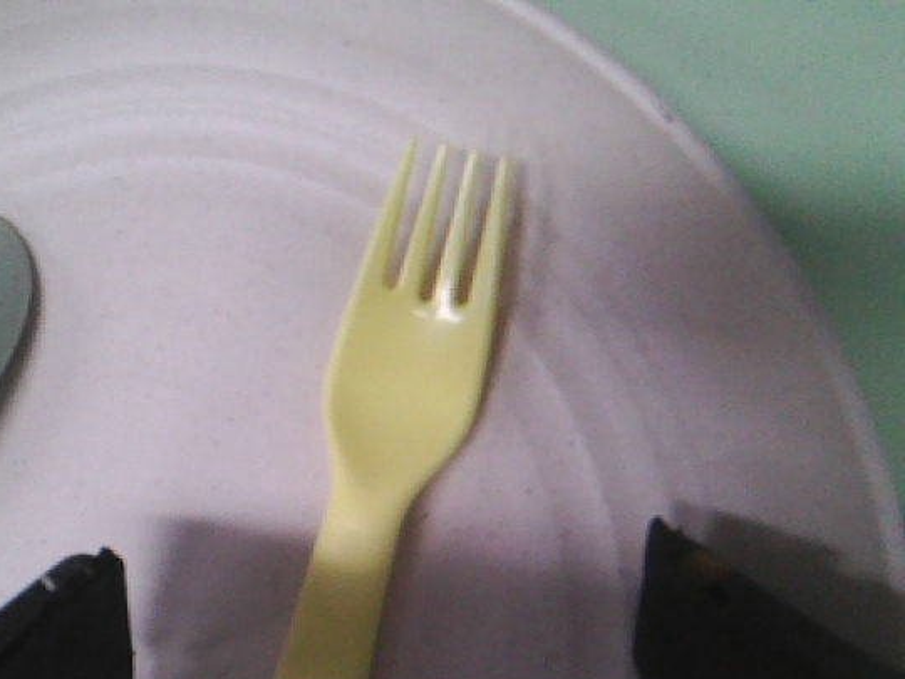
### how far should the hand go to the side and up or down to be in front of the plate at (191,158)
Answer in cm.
3.5 centimetres to the left, then 5.6 centimetres up

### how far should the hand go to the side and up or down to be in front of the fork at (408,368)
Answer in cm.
0.4 centimetres to the right, then 2.7 centimetres up

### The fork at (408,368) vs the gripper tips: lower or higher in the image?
higher

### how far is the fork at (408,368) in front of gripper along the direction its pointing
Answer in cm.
2.7 centimetres

